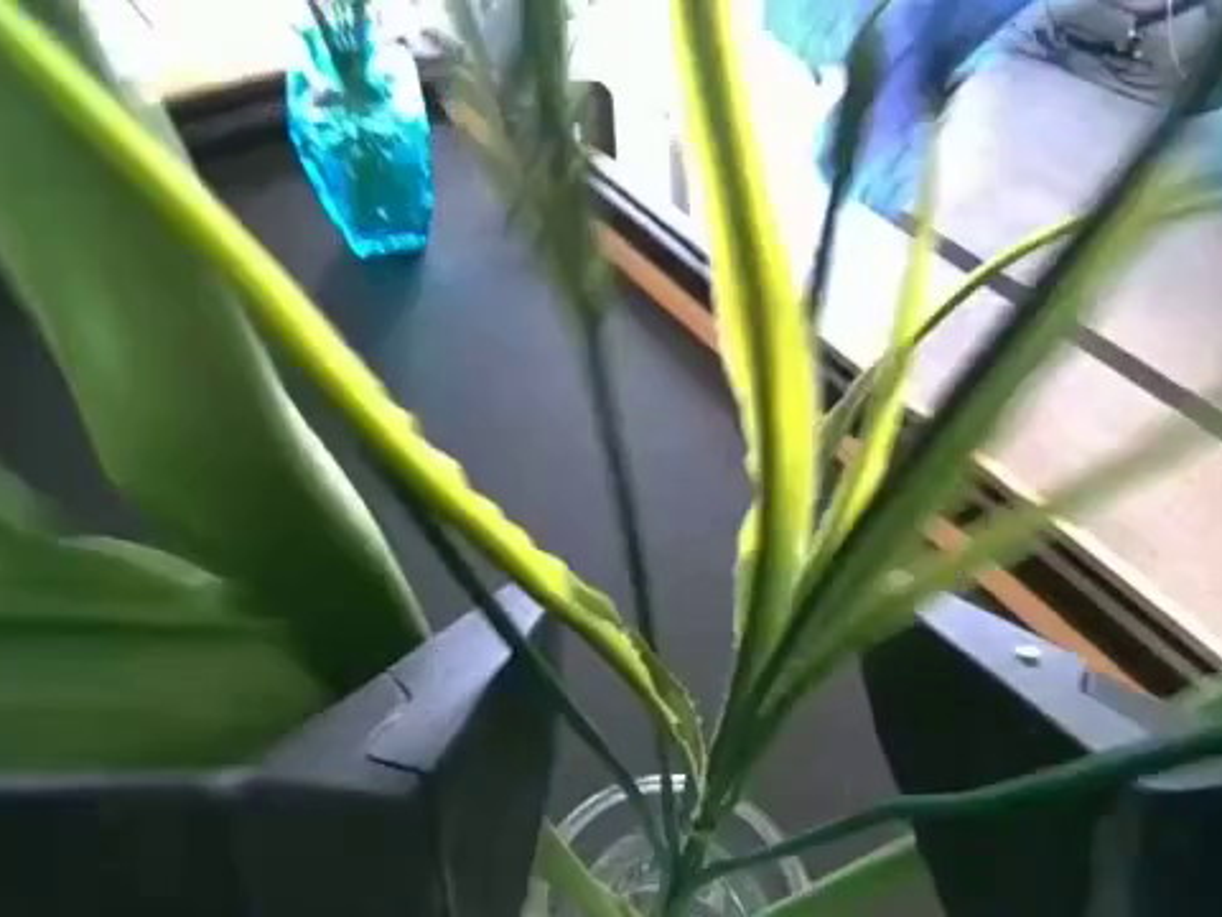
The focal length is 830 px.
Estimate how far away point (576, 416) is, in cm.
40.6
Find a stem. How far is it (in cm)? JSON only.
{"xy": [1106, 767], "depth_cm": 5.8}
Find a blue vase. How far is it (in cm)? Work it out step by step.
Position in the image: (360, 123)
Endpoints: (296, 151), (428, 125)
Size in the image = √((428 − 296)² + (151 − 125)²) = 135 px
Real size ≈ 7.2 cm
Distance from the camera = focal length × real size / size in the image = 830 × 7.2 / 135 = 44.3 cm
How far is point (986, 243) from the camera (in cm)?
200.2
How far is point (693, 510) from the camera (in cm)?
36.9
